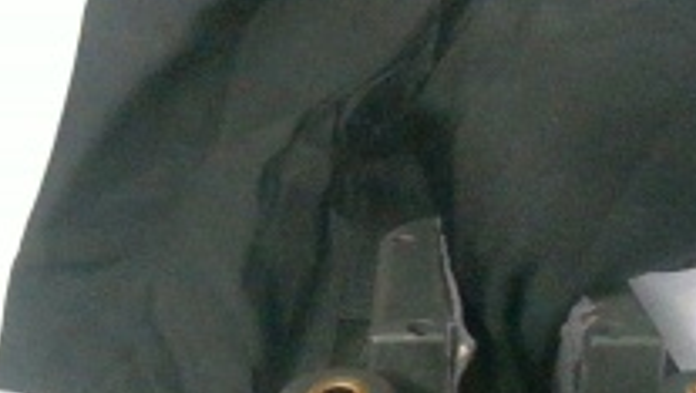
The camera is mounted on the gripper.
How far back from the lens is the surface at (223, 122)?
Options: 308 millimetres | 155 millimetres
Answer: 155 millimetres
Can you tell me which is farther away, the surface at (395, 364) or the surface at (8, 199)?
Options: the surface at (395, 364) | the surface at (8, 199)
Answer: the surface at (8, 199)
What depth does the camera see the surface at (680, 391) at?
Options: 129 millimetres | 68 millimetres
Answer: 68 millimetres
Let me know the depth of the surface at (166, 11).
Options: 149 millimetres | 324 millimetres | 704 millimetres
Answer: 149 millimetres
